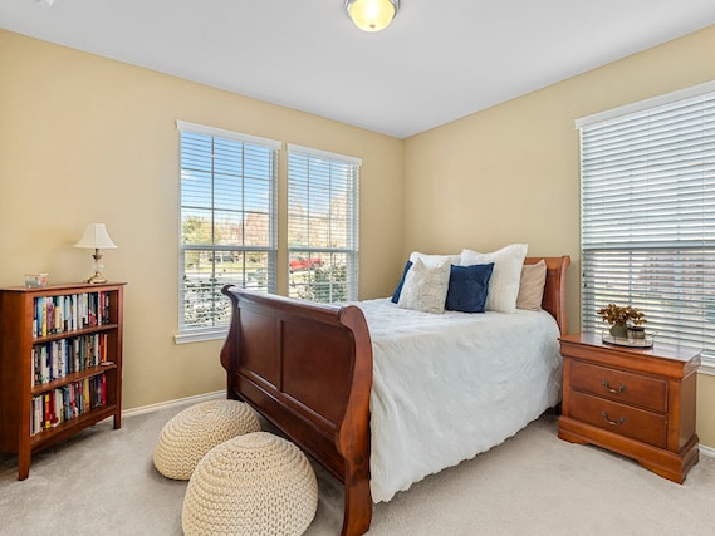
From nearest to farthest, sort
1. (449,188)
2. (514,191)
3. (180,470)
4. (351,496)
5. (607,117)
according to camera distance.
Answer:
1. (351,496)
2. (180,470)
3. (607,117)
4. (514,191)
5. (449,188)

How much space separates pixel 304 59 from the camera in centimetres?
276

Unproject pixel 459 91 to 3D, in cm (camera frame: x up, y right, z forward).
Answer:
(156, 89, 327)

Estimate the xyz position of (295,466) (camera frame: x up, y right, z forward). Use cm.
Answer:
(-89, -28, 166)

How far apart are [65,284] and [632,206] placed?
3932 millimetres

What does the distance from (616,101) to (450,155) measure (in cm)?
155

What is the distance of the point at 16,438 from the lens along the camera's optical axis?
2067 mm

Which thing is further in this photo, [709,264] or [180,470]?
[709,264]

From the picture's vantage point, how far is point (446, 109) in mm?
3685

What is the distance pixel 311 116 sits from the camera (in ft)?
12.5

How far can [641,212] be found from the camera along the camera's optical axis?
2630mm

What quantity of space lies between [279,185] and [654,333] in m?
3.23

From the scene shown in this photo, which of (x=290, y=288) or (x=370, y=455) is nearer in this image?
(x=370, y=455)

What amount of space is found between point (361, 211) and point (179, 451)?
295 centimetres

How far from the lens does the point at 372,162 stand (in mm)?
4340

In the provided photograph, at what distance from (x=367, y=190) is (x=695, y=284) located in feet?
9.77

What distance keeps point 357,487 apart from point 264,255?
2405 mm

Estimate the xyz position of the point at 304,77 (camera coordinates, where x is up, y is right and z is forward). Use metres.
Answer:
(1.56, -0.43, 3.04)

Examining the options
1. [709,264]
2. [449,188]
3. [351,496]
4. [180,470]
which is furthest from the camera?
[449,188]

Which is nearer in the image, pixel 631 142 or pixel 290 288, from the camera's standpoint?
pixel 631 142

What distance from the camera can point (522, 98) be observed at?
3.35 meters

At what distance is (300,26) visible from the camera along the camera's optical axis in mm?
2375

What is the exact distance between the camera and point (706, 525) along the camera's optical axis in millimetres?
1684
